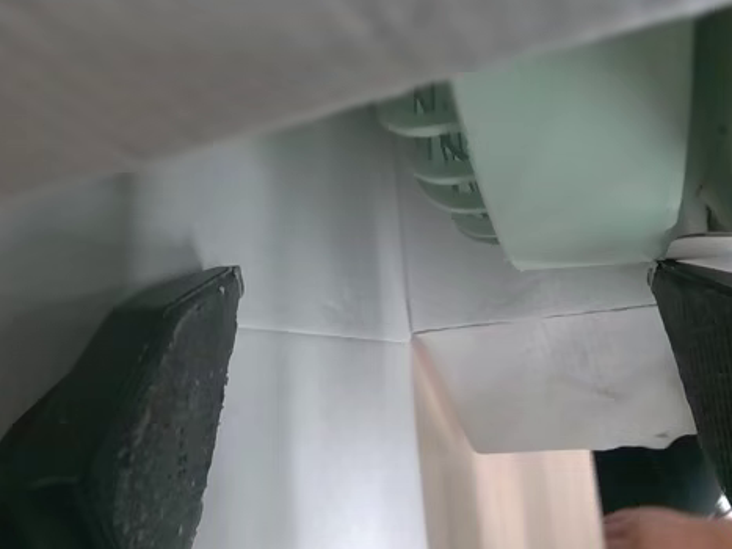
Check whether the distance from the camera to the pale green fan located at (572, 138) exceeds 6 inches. No
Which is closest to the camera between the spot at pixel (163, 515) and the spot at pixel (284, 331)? The spot at pixel (163, 515)
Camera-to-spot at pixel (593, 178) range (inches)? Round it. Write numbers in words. Three inches
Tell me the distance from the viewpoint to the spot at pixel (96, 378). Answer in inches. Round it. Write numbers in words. Three inches
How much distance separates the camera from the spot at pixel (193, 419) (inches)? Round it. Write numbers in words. Three inches
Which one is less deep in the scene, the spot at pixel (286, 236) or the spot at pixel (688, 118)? The spot at pixel (688, 118)
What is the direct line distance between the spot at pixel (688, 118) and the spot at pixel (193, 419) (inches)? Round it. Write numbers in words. Three inches
